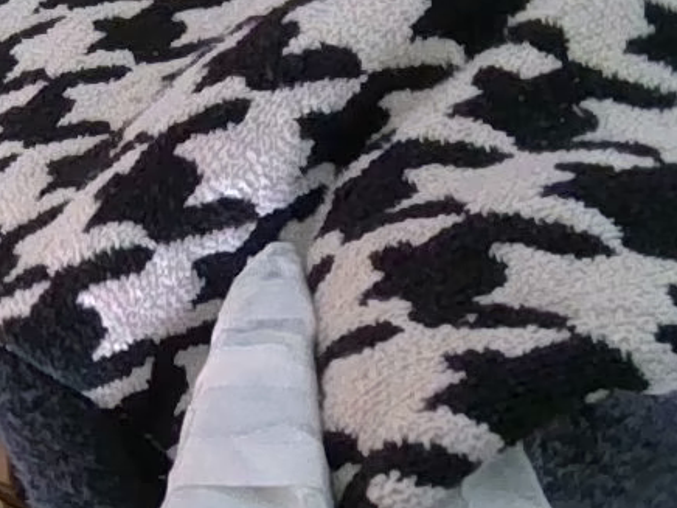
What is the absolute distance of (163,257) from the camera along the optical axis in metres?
0.135

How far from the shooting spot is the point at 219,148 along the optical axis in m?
0.138

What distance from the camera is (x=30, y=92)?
6.61 inches

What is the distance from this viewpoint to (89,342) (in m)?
0.136

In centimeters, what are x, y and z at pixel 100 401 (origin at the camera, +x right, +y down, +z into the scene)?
(-3.4, 2.1, 13.8)

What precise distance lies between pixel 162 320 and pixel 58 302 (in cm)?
1.6

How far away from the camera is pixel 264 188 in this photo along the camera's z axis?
13.6 centimetres

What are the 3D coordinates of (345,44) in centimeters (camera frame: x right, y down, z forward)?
(0.0, -2.9, 14.3)

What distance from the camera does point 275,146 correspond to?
0.138 m

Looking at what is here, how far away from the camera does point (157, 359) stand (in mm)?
136

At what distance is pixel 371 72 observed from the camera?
0.143 m

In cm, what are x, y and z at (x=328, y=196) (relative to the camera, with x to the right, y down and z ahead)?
(-0.2, -0.8, 13.6)

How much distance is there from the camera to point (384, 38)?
0.143 metres
